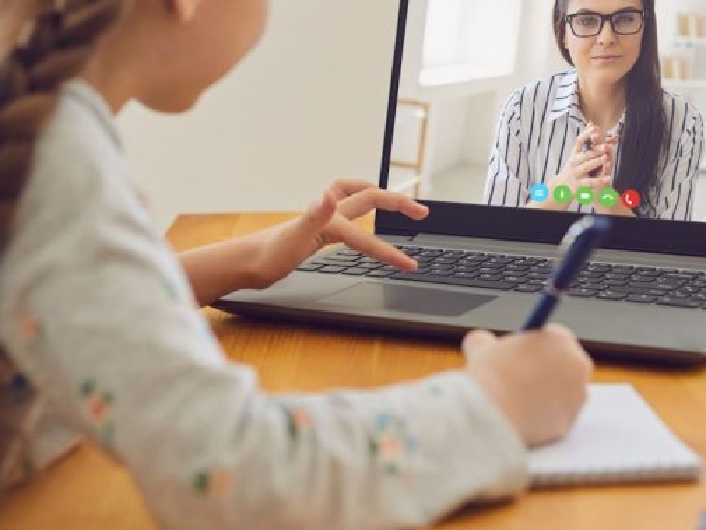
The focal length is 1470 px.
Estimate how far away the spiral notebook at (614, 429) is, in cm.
72.5
